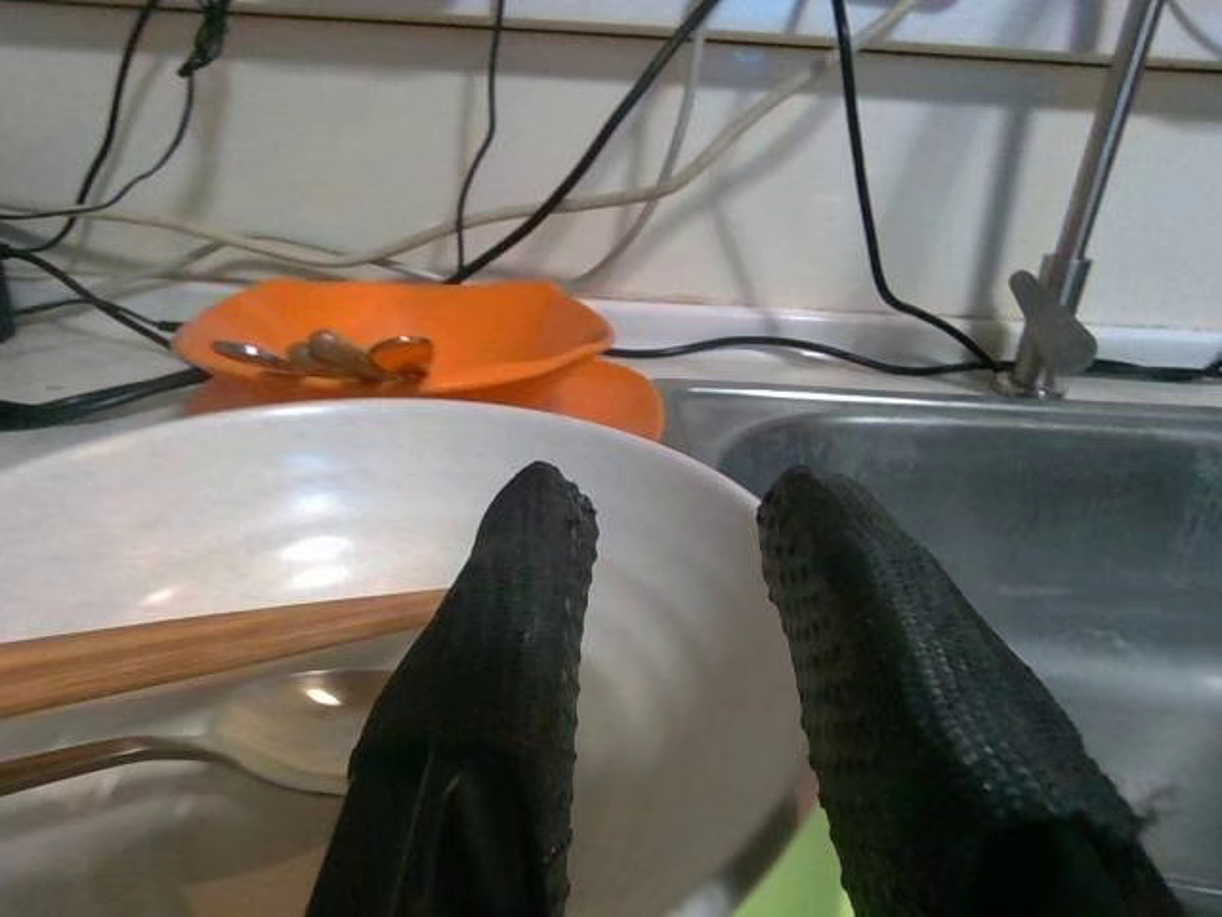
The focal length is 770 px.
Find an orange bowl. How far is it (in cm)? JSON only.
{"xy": [506, 333], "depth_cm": 42.1}
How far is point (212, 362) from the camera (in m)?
0.27
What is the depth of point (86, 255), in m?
0.51
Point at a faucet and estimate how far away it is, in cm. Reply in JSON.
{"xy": [1058, 344], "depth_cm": 46.1}
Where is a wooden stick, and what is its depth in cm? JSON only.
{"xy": [62, 669], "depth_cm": 11.8}
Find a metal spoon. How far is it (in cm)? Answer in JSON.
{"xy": [287, 730], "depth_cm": 16.0}
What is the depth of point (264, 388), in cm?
26.3
